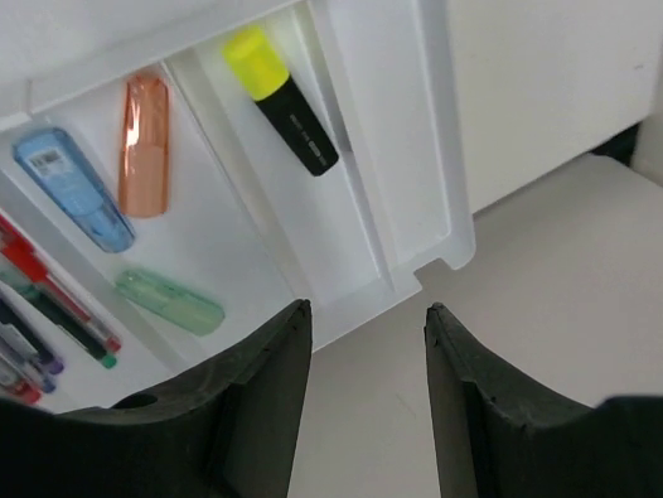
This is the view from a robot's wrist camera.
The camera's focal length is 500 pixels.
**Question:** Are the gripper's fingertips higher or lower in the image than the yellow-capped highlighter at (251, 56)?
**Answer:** Lower.

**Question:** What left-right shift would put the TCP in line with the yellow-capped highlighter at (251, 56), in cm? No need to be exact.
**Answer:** Left 7 centimetres.

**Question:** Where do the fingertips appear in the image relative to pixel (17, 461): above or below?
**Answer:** Above.

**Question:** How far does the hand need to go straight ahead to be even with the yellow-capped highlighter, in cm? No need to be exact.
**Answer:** Around 17 centimetres.

